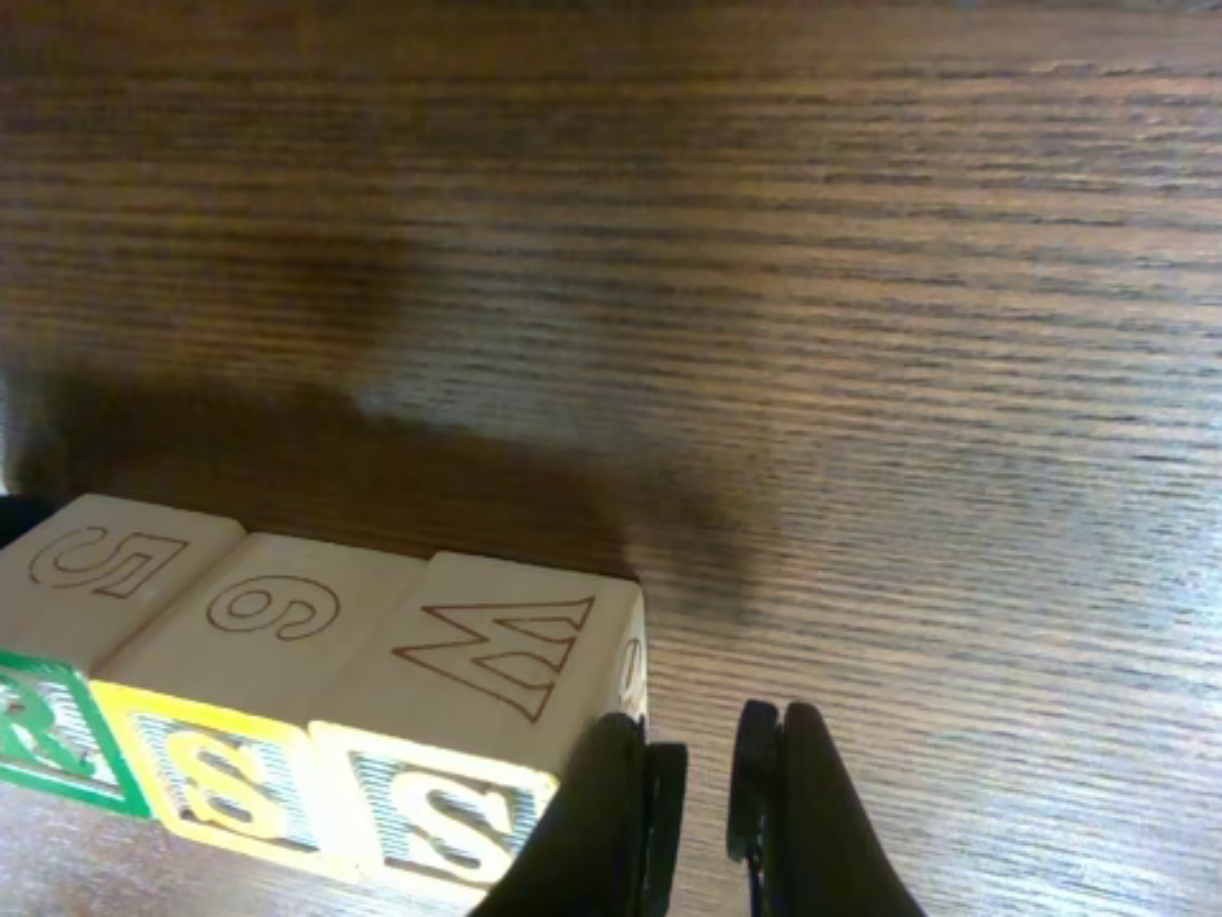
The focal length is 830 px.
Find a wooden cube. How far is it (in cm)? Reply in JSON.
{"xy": [6, 640], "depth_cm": 10.0}
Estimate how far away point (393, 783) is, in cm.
9.1
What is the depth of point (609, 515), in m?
0.104
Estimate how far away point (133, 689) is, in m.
0.095
